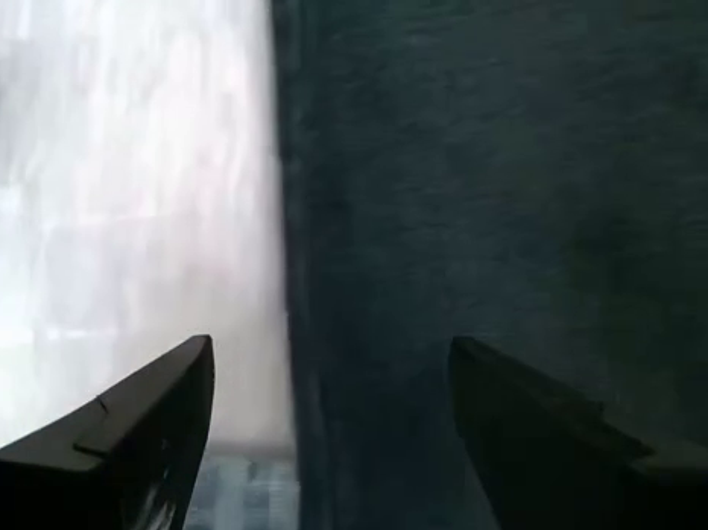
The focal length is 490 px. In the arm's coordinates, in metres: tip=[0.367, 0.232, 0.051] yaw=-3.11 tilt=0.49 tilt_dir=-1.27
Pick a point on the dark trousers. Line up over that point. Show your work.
Dark trousers: at (526, 199)
Going straight down, the gripper lands at: (337, 351)
Offset right in the picture ≈ 0.054 m
Offset up in the picture ≈ 0.044 m
Picture right, in the arm's axes = (cos(yaw), sin(yaw)) = (cos(-3.11), sin(-3.11)) = (-1.000, -0.032)
Picture up, in the arm's axes = (-sin(yaw), cos(yaw)) = (0.032, -1.000)
Move = offset right × picture right + offset up × picture up = 0.054 × (-1.000, -0.032) + 0.044 × (0.032, -1.000) = (-0.053, -0.046) m
New position = tip + move = (0.367, 0.232) + (-0.053, -0.046) = (0.314, 0.186) m
Length of the move = √((-0.053)² + (-0.046)²) = 0.070 m
Lined up already (within 0.02 m)? 0.070 ≥ 0.02, so no
